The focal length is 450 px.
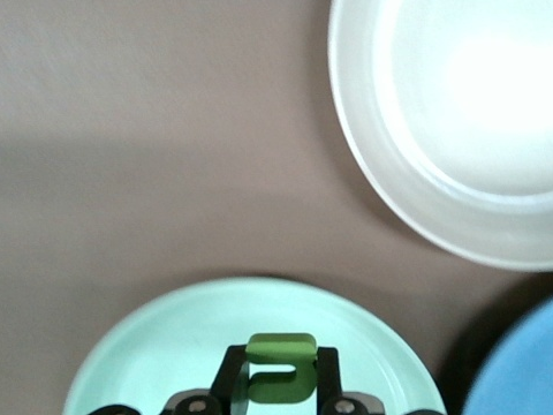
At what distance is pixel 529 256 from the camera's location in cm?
20.4

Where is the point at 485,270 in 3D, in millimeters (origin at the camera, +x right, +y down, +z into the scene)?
(111, 33, 229)

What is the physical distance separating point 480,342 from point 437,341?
0.081 feet

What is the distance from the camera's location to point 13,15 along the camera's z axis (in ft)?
0.725

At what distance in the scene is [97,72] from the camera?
223 millimetres

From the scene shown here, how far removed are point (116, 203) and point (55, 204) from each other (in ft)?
0.103

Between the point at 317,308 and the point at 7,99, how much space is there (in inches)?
7.27

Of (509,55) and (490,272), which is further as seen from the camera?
(490,272)

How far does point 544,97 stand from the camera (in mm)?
210

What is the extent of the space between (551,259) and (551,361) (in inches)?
2.68

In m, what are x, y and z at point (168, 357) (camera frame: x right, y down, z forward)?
(-0.057, 0.081, 0.242)

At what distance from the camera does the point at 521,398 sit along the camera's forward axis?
23.4 cm

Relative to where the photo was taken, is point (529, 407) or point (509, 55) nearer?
point (509, 55)

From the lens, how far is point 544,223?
0.213 meters

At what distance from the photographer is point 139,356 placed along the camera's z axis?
0.780 feet

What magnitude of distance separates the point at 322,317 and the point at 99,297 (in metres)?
0.119

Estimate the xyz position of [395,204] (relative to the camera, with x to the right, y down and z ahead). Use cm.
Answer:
(5.4, -0.1, 20.1)

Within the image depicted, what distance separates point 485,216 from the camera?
0.215m

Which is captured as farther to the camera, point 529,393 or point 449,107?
point 529,393

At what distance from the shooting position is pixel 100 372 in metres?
0.227

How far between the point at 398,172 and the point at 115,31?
0.150 m
